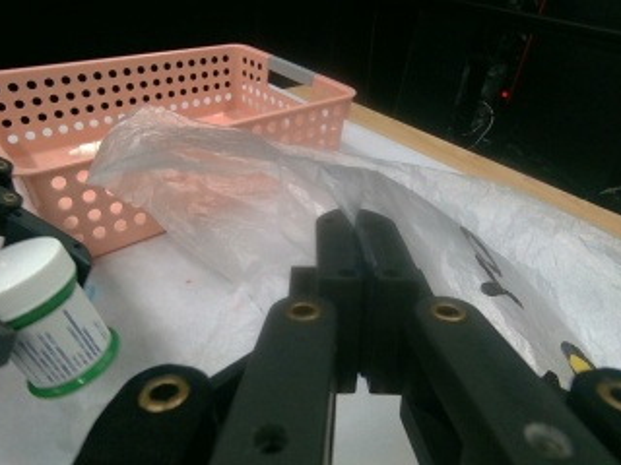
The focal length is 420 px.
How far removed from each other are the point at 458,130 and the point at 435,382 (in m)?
1.96

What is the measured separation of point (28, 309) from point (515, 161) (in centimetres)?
192.7

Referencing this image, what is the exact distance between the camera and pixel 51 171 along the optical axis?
253mm

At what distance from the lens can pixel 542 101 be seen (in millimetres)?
1704

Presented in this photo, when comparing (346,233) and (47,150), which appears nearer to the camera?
(346,233)

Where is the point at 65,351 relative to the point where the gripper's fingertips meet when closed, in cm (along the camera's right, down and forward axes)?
(-10.4, 3.7, 4.9)

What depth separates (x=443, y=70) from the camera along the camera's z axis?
4.880 ft

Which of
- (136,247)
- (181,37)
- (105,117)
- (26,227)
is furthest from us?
(181,37)

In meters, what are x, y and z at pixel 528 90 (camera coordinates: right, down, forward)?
(0.920, -0.602, 1.753)

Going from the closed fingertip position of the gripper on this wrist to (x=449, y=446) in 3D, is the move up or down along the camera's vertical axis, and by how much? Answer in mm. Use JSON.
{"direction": "down", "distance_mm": 25}

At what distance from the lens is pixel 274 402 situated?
0.05 metres

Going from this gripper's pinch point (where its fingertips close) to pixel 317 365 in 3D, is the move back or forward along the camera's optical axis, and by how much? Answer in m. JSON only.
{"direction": "back", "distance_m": 0.052}

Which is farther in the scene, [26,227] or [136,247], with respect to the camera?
[136,247]

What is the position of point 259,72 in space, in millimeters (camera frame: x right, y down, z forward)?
(-61, -189, 499)

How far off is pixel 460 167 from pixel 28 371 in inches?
18.10

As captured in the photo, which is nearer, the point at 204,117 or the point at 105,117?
the point at 105,117

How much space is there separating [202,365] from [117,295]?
86 millimetres

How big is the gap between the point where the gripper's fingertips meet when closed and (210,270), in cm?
21.3

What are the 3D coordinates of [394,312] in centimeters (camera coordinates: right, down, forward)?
(1.6, 1.5, 7.9)

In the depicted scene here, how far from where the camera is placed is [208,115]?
52.6 centimetres

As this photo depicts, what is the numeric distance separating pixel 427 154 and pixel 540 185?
13.1 centimetres

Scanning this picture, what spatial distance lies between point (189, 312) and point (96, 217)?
95 millimetres

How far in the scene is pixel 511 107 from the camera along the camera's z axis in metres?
1.85

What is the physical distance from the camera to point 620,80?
141.3 centimetres

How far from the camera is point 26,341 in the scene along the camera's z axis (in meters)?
0.15

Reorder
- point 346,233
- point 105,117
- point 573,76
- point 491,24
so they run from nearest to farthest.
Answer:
point 346,233, point 105,117, point 491,24, point 573,76

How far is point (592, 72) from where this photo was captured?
4.906ft
